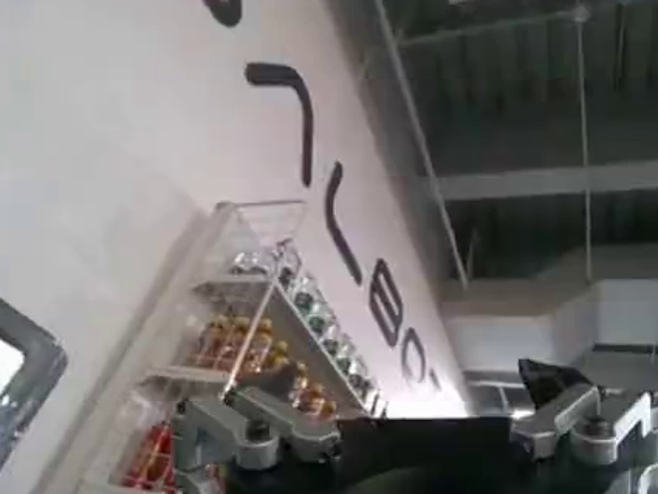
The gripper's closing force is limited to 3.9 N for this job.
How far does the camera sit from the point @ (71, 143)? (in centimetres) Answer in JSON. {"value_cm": 12.0}
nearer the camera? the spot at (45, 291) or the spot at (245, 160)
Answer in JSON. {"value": "spot at (45, 291)"}
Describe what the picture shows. A tilted view up a pale wall with dark lettering, beside a white wire rack of bottles, with a dark open ceiling on the right and gripper parts along the bottom.
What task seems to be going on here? The gripper seems to be near a rack of bottled drinks, perhaps to pick or stock bottles, but the exact task isn't clear.
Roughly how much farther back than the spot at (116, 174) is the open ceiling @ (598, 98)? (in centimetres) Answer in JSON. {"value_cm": 20.9}
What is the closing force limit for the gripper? 3.9 N
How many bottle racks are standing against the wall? One
